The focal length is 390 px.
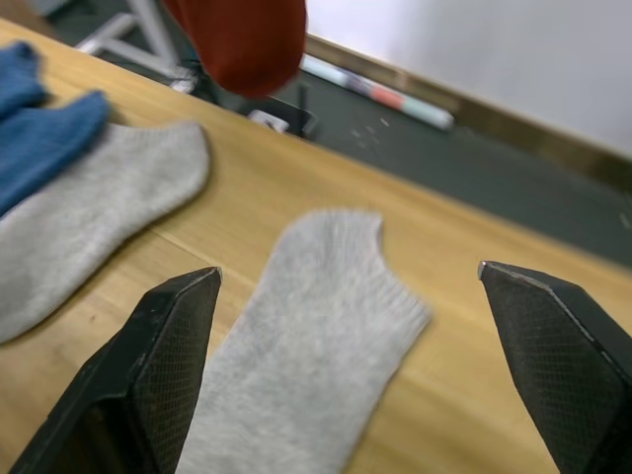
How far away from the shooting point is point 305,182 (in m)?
0.242

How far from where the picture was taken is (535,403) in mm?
79

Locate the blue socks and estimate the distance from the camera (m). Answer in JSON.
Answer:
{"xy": [35, 128], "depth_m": 0.270}

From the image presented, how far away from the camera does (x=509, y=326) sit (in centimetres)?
9.2

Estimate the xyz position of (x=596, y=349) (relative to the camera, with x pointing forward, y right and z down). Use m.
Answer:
(0.062, 0.046, 0.019)

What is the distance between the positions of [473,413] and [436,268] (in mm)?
71

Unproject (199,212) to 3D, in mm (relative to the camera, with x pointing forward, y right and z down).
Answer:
(238, -72, -13)

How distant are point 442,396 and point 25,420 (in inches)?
8.12

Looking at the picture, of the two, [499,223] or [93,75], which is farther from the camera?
[93,75]

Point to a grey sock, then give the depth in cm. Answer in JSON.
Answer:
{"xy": [306, 355], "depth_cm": 18.5}

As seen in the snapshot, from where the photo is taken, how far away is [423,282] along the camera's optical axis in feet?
0.661

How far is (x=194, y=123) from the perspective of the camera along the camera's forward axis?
0.859 ft

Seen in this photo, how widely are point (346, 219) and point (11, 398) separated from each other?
20.0cm

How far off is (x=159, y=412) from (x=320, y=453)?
121 millimetres

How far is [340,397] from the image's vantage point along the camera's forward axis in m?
0.174

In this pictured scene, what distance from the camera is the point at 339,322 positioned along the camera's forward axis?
191 mm

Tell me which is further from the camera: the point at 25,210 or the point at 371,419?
the point at 25,210

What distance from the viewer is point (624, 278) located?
19.1 cm

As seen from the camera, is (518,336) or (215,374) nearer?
(518,336)
